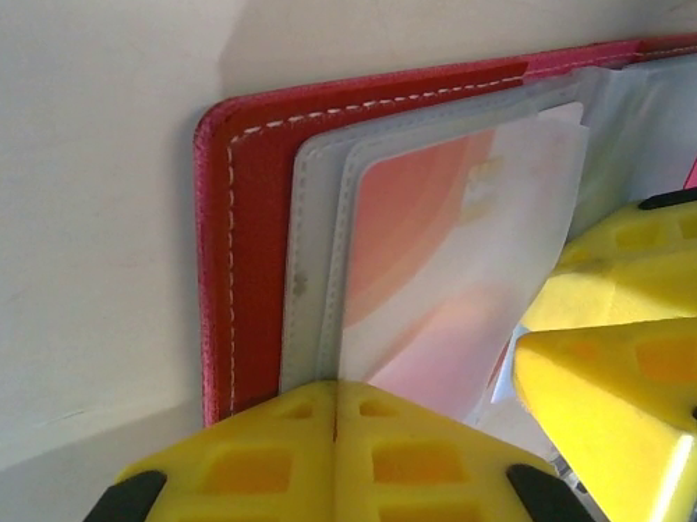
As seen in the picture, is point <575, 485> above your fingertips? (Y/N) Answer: N
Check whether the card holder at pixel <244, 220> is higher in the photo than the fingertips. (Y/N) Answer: Y
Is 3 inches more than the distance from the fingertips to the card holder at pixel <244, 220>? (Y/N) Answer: Y
